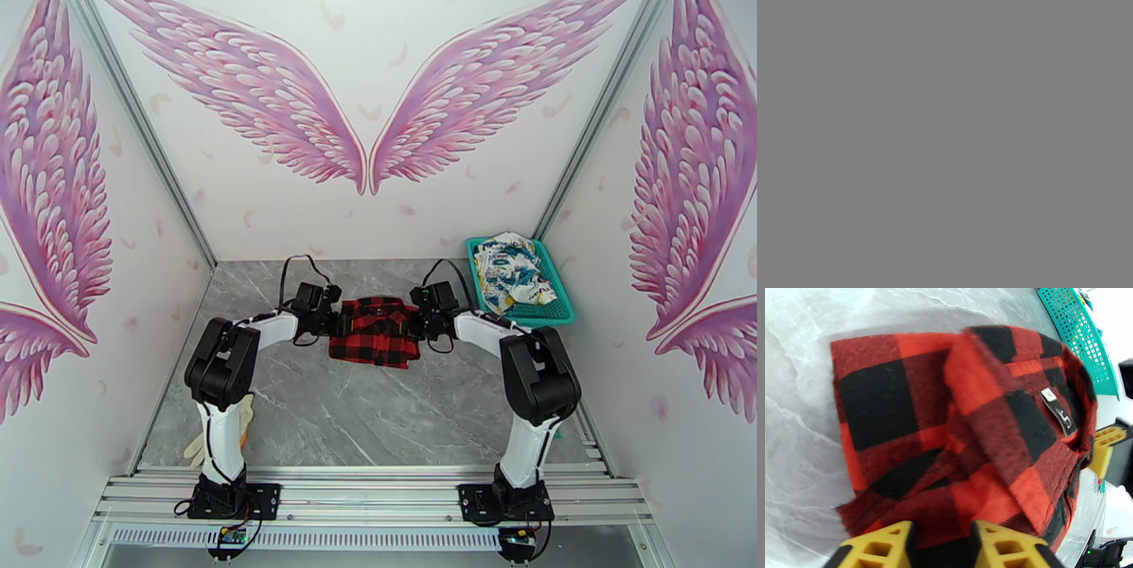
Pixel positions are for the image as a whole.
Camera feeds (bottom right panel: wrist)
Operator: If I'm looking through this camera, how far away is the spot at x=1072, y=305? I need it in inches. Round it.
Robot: 11 inches
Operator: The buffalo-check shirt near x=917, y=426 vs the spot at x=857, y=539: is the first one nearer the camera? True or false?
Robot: false
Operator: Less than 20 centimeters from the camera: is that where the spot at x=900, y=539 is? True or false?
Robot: true
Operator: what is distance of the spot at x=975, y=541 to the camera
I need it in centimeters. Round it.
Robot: 8 centimeters
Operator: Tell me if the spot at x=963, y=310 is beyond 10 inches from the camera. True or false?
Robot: false
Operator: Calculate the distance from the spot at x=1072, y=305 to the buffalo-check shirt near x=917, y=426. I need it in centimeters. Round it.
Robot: 43 centimeters
